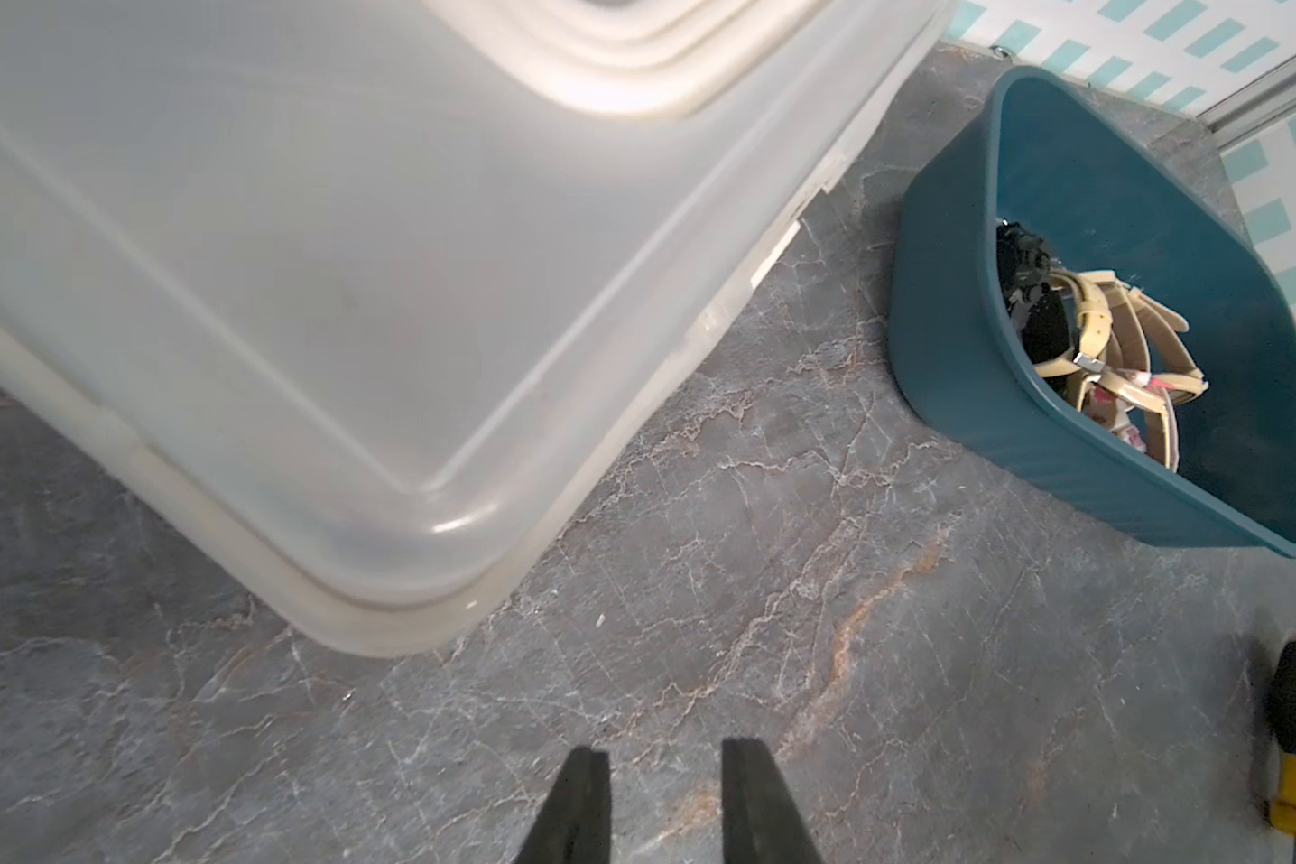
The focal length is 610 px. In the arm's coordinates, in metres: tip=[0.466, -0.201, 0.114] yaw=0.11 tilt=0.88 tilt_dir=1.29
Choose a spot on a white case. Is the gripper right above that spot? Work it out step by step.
White case: at (254, 241)
Going straight down, the gripper lands at: (518, 723)
Gap right in the picture ≈ -0.059 m
Gap up in the picture ≈ 0.054 m
Picture right, in the arm's axes = (cos(yaw), sin(yaw)) = (cos(0.11), sin(0.11)) = (0.994, 0.110)
Picture up, in the arm's axes = (-sin(yaw), cos(yaw)) = (-0.110, 0.994)
Move = gap right · picture right + gap up · picture up = -0.059 · (0.994, 0.110) + 0.054 · (-0.110, 0.994) = (-0.065, 0.047) m
Target = tip + move = (0.466, -0.201) + (-0.065, 0.047) = (0.401, -0.154) m
Length of the move = √((-0.065)² + 0.047²) = 0.080 m
Lined up (within 0.02 m)? 0.080 ≥ 0.02, so no
